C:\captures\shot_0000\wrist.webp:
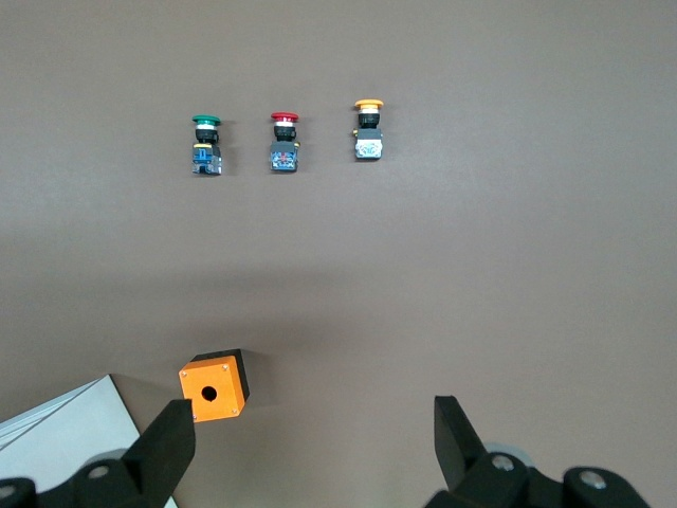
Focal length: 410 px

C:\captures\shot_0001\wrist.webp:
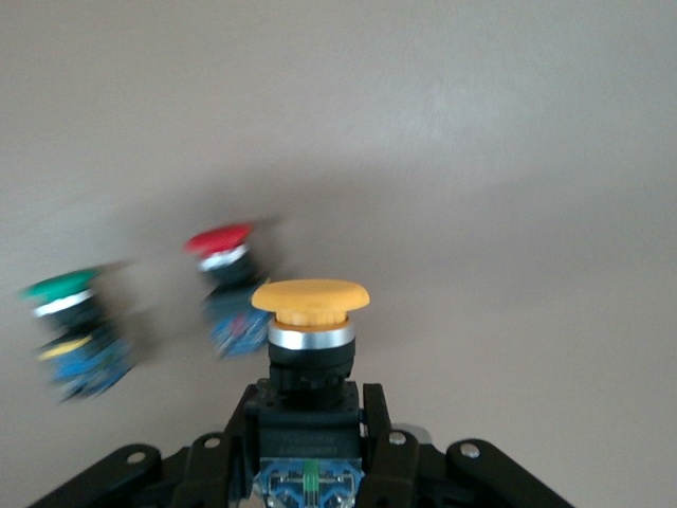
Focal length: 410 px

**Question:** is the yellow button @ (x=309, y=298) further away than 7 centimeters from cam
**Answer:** Yes.

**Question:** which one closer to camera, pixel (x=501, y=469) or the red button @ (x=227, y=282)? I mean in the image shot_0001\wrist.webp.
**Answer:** Pixel (x=501, y=469).

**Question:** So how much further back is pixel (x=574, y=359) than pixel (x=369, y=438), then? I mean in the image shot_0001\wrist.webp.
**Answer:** 16.7 centimeters.

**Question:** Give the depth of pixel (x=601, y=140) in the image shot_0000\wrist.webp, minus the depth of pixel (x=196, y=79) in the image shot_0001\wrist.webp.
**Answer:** 32.1 centimeters.

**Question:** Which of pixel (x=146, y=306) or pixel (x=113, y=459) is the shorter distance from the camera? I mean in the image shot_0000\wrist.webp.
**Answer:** Pixel (x=113, y=459).

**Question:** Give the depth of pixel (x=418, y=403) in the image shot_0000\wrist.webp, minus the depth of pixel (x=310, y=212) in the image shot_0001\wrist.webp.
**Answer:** 35.9 centimeters.

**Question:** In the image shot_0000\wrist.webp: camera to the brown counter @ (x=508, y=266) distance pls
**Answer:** 60.1 centimeters.

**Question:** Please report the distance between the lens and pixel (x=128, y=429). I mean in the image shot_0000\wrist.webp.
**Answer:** 62.3 centimeters.

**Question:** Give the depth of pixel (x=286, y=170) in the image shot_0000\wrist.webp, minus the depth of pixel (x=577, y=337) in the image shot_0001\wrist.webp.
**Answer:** 30.7 centimeters.

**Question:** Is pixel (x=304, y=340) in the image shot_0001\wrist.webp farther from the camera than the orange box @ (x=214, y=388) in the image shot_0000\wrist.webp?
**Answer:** No.

